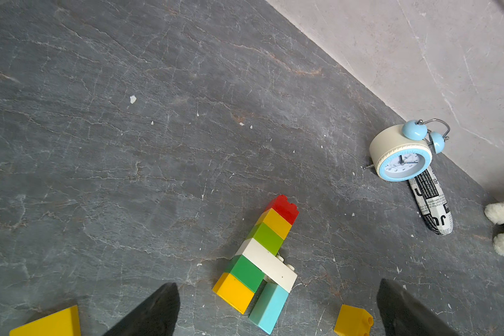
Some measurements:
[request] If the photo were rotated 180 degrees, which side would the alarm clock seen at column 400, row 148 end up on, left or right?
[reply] Left
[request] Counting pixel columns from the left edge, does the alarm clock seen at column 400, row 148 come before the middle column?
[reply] No
